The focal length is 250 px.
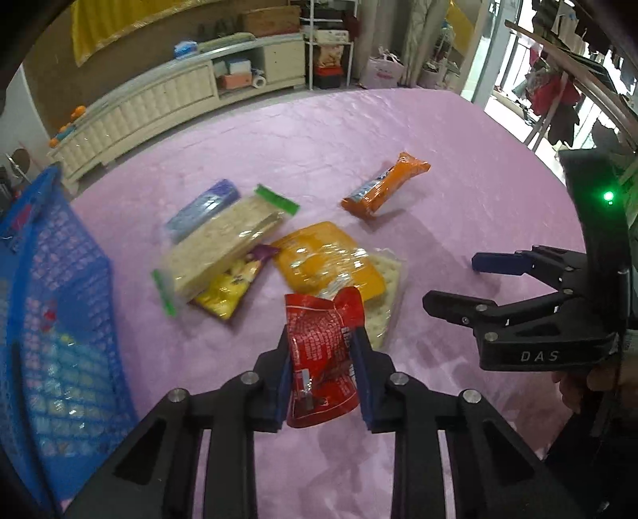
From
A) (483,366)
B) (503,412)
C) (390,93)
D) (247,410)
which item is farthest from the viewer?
(390,93)

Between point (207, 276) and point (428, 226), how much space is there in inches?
8.15

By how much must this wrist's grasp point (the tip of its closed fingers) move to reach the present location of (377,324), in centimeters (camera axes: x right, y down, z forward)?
(3.7, 0.5, 3.2)

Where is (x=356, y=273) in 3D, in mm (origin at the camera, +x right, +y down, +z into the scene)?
(25, 4, 180)

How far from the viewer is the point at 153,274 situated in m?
0.188

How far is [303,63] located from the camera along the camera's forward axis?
1154mm

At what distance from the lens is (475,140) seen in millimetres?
334

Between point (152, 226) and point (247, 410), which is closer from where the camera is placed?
point (247, 410)

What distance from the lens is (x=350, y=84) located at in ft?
4.516

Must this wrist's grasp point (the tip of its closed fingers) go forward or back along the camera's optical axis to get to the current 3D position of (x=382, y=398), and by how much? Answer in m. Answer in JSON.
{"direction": "back", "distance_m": 0.061}

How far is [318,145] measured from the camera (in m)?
0.283

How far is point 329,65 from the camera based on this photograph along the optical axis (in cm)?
119.2

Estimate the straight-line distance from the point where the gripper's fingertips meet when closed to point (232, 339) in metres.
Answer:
0.079

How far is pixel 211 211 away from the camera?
205 mm

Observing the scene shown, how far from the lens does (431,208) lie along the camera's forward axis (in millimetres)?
239

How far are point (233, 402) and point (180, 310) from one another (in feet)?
0.475

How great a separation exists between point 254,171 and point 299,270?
145 millimetres

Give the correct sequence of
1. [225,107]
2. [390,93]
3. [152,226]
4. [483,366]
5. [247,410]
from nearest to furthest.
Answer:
[247,410], [483,366], [152,226], [390,93], [225,107]

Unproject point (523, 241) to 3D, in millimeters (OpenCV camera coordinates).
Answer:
(249, -32, 227)

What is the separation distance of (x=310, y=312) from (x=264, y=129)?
0.988 feet

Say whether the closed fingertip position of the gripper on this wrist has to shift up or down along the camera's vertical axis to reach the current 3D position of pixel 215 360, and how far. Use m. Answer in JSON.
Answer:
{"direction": "down", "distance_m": 0.033}

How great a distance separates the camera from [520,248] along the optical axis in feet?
0.726

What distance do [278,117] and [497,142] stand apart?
0.414 meters

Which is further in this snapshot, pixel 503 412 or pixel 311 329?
pixel 503 412

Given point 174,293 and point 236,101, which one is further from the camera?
point 236,101

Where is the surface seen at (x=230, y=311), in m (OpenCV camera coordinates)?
(-0.067, 0.032, 0.167)

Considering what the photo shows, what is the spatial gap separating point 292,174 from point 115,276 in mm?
225
